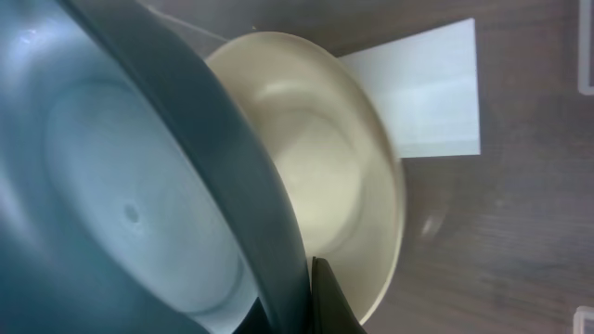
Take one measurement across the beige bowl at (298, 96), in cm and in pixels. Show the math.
True span ~ 18.0 cm
Edge pixels: (263, 32), (391, 279)
Apparent span = sqrt((391 - 263)**2 + (279 - 32)**2) = 278 px
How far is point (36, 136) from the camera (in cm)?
13.6
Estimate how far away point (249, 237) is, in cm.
6.2
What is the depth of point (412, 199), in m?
0.192
